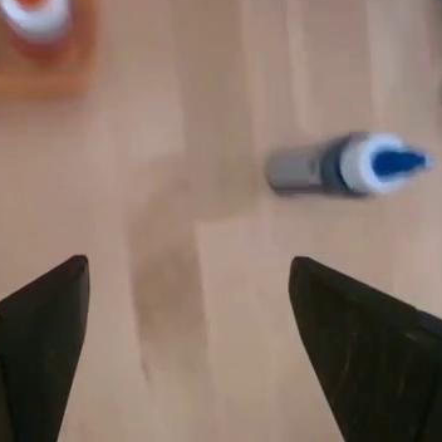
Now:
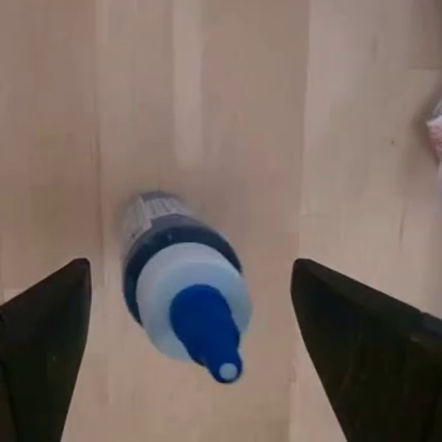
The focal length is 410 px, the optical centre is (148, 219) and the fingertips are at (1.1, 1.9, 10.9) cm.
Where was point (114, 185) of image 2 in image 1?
[263, 147]
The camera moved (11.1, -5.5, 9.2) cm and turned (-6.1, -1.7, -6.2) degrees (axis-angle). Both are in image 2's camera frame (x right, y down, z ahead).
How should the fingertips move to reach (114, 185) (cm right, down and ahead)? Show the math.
Match in image 1: (263, 147)
Lens distortion: small
Without the rotation = (263, 147) rotated by (6.1, 1.7, 6.2) degrees = (289, 114)
Parallax in x = 289 - 114 = 175 px
Pixels from centre = 289 - 148 = 141 px
Depth = (focal length · move right - pixels from centre · move ahead) / parallax = (410 · 11.1 - 141 · 9.2) / 175 = (4551 - 1297.2) / 175 = 3253.8 / 175 = 18.6 cm
Right of the camera = (x - centre x) · depth / focal length = (114 - 148) · 18.6 / 410 = -1.5 cm
Down from the camera = (y - centre y) · depth / focal length = (185 - 219) · 18.6 / 410 = -1.5 cm
Offset = (right, down, depth) - fingertips = (-1.5, -1.5, 18.6) - (1.1, 1.9, 10.9) = (-2.6, -3.4, 7.7) cm
Would the fingertips close on that exact spot? no
